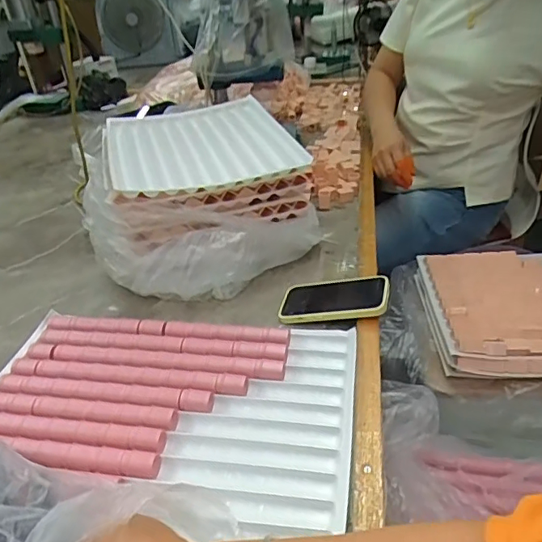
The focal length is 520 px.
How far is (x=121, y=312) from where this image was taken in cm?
79.9

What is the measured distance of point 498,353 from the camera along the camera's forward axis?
2.846 feet

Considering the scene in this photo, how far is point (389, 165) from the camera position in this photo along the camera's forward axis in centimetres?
103.9

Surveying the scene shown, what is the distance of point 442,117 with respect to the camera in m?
1.121

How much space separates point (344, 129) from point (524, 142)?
0.430 metres

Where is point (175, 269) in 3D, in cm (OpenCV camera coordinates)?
(-14.3, -0.2, 76.9)

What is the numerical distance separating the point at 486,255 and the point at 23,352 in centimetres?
89.5

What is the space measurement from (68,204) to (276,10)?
0.612m

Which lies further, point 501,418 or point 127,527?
point 501,418

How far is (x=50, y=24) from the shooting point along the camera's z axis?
1.654m

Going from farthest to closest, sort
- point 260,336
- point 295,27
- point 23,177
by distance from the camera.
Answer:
point 295,27
point 23,177
point 260,336

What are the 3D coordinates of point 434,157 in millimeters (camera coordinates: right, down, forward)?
(365, -255, 1158)

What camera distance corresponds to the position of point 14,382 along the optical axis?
0.637 m

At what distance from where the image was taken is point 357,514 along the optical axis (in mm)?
465

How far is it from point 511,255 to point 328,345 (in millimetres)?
614

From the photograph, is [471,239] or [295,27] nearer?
[471,239]

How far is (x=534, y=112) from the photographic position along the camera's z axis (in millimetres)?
1151

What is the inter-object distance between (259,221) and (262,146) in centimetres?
14.5

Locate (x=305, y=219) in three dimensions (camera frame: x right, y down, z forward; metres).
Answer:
(0.057, -0.085, 0.853)

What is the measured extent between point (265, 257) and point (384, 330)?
0.329 m

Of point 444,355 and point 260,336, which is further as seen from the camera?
point 444,355

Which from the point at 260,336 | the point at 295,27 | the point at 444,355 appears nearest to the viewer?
the point at 260,336

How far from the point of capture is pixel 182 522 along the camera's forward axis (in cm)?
43.9
